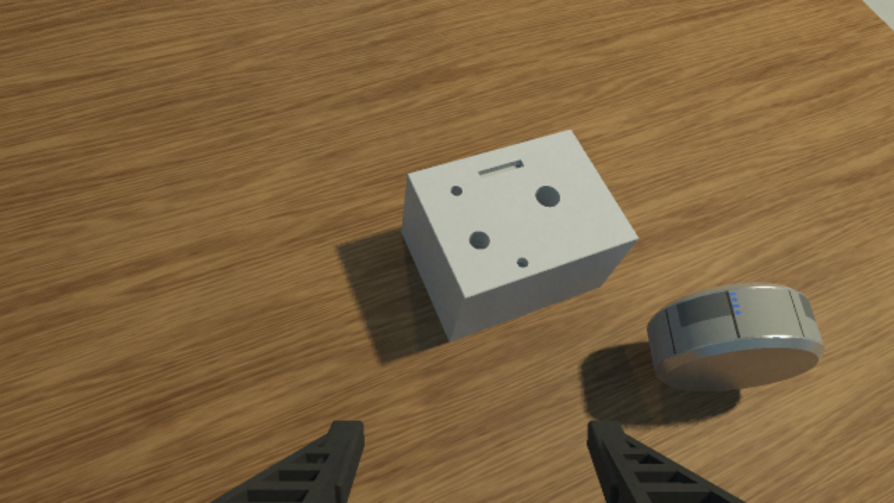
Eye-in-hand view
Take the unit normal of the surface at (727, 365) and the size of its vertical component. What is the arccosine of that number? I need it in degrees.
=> 90°
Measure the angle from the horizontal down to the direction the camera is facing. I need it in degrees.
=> 61°
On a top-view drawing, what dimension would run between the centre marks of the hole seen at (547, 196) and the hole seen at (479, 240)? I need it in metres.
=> 0.050 metres
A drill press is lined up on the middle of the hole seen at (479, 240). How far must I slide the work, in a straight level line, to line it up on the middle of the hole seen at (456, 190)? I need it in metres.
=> 0.033 metres
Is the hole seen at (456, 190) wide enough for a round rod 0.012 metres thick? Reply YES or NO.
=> NO
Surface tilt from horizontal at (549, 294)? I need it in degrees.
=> 90°
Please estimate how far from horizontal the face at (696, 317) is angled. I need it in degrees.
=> 51°
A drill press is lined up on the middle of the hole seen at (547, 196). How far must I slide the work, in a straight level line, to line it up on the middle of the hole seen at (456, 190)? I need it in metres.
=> 0.052 metres
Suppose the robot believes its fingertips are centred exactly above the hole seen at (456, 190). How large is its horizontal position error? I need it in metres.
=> 0.158 metres
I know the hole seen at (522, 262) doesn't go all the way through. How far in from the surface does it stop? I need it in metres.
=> 0.006 metres
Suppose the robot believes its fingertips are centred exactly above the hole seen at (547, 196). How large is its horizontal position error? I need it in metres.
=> 0.170 metres
